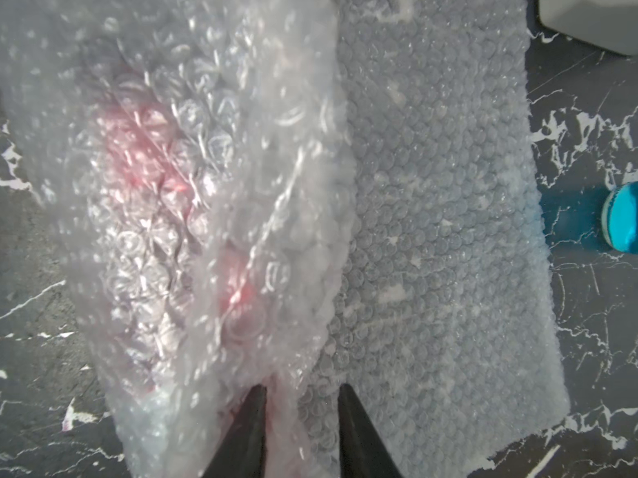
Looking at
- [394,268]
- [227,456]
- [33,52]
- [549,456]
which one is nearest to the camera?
[227,456]

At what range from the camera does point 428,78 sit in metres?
0.172

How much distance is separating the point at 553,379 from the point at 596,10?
0.243 m

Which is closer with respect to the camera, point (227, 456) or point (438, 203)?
point (227, 456)

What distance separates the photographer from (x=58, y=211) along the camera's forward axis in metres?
0.112

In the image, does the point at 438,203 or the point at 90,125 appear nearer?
the point at 90,125

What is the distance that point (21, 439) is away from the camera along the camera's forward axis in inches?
4.46

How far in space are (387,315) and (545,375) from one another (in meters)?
0.154

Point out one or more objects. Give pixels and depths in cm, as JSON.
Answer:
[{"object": "bubble wrap sheet", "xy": [431, 206], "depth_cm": 17.8}]

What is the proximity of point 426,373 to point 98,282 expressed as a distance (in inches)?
7.61

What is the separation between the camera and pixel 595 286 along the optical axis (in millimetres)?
240

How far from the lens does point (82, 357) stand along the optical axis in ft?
0.392

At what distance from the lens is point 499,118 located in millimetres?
191

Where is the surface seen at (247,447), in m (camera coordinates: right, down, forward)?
(-0.017, 0.047, 0.064)

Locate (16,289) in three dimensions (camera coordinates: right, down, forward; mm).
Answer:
(-131, 20, 110)

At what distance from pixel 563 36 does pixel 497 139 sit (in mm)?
93

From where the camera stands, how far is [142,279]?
4.59 inches

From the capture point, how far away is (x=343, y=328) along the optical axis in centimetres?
16.3
